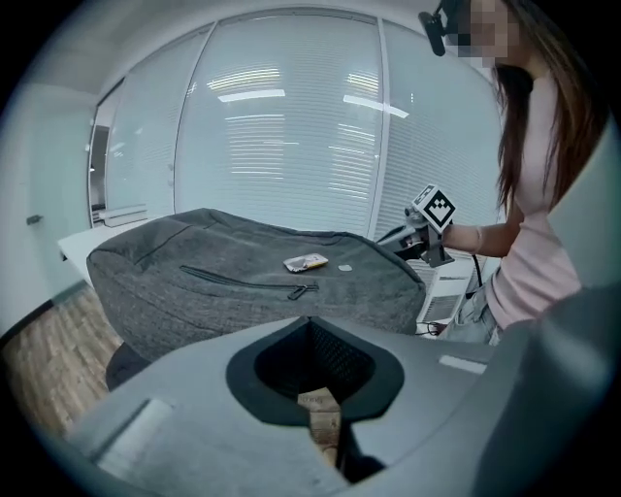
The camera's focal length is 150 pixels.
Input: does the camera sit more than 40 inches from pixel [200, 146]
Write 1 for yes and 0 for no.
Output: 0
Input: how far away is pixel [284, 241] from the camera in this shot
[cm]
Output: 32.6 centimeters.
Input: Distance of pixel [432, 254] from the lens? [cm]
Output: 25.1 centimeters.
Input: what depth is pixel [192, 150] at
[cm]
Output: 57.5 centimeters.
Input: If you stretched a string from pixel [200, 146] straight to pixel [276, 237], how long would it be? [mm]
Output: 749 millimeters.
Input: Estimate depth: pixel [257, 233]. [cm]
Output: 32.5 centimeters.
